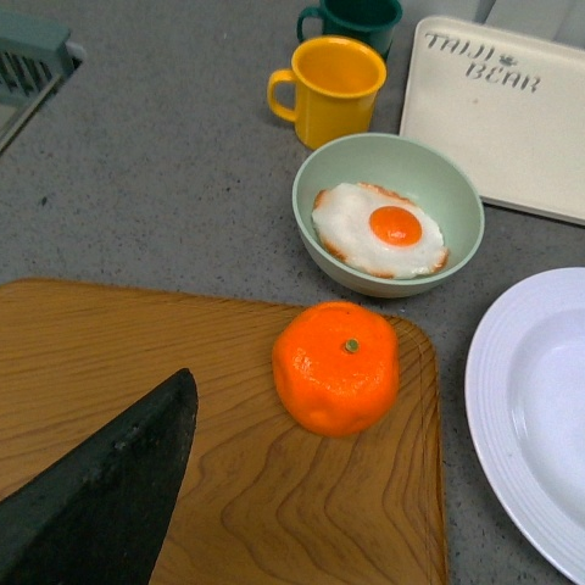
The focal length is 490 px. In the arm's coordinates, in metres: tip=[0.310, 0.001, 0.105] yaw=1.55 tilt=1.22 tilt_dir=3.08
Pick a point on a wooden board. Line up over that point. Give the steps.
Wooden board: pixel (284, 505)
Where the gripper would land: (319, 574)
Offset right in the image ≈ -0.021 m
Offset up in the image ≈ 0.034 m
Image right, in the arm's axes = (cos(yaw), sin(yaw)) = (cos(1.55), sin(1.55)) = (0.021, 1.000)
Image up, in the arm's axes = (-sin(yaw), cos(yaw)) = (-1.000, 0.021)
Move = offset right × image right + offset up × image up = -0.021 × (0.021, 1.000) + 0.034 × (-1.000, 0.021) = (-0.034, -0.020) m
New position = tip + move = (0.310, 0.001) + (-0.034, -0.020) = (0.276, -0.019) m
Distance to move = √((-0.034)² + (-0.020)²) = 0.039 m
Lined up to begin with (within 0.02 m)? 0.039 ≥ 0.02, so no
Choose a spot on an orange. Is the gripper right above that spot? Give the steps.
Orange: pixel (335, 366)
Where the gripper would land: (319, 574)
Offset right in the image ≈ -0.001 m
Offset up in the image ≈ 0.085 m
Image right, in the arm's axes = (cos(yaw), sin(yaw)) = (cos(1.55), sin(1.55)) = (0.021, 1.000)
Image up, in the arm's axes = (-sin(yaw), cos(yaw)) = (-1.000, 0.021)
Move = offset right × image right + offset up × image up = -0.001 × (0.021, 1.000) + 0.085 × (-1.000, 0.021) = (-0.085, 0.001) m
New position = tip + move = (0.310, 0.001) + (-0.085, 0.001) = (0.225, 0.002) m
Distance to move = √((-0.085)² + 0.001²) = 0.085 m
Lined up (within 0.02 m)? 0.085 ≥ 0.02, so no
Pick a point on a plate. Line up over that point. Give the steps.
Plate: pixel (566, 328)
Where the gripper would land: (319, 574)
Offset right in the image ≈ 0.170 m
Offset up in the image ≈ 0.159 m
Image right, in the arm's axes = (cos(yaw), sin(yaw)) = (cos(1.55), sin(1.55)) = (0.021, 1.000)
Image up, in the arm's axes = (-sin(yaw), cos(yaw)) = (-1.000, 0.021)
Move = offset right × image right + offset up × image up = 0.170 × (0.021, 1.000) + 0.159 × (-1.000, 0.021) = (-0.155, 0.173) m
New position = tip + move = (0.310, 0.001) + (-0.155, 0.173) = (0.155, 0.174) m
Distance to move = √((-0.155)² + 0.173²) = 0.232 m
Lined up to begin with (within 0.02 m)? 0.232 ≥ 0.02, so no
